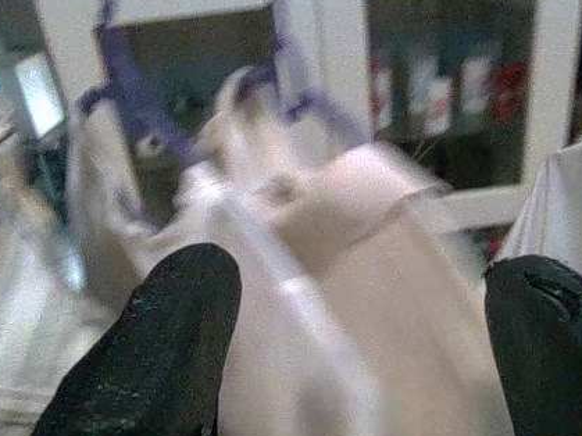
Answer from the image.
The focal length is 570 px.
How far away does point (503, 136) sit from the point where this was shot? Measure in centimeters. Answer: Somewhere near 91 centimeters.
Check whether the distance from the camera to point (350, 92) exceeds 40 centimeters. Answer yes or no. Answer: yes
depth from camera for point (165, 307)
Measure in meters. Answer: 0.08 meters, roughly.
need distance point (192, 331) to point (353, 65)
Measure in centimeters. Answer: approx 79 centimeters
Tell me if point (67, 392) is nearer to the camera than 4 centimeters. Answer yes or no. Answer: no
